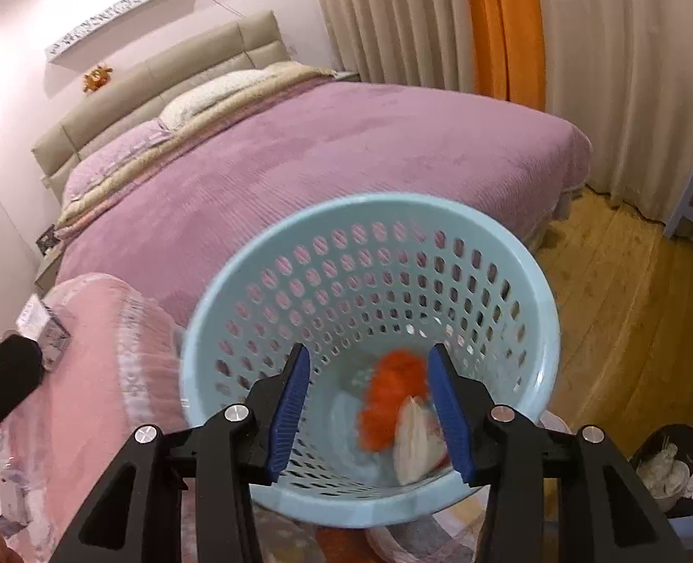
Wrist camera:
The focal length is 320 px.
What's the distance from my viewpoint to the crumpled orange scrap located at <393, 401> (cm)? about 32.3 cm
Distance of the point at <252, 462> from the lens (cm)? about 6.6 cm
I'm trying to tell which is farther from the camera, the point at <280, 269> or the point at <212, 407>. the point at <280, 269>
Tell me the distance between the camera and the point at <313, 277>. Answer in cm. about 32.6 cm
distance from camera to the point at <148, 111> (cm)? about 147.6 cm
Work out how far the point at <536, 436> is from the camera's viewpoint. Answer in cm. about 6.3 cm
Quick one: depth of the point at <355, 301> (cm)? about 36.4 cm
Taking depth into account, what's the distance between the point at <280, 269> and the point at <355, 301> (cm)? about 10.3 cm
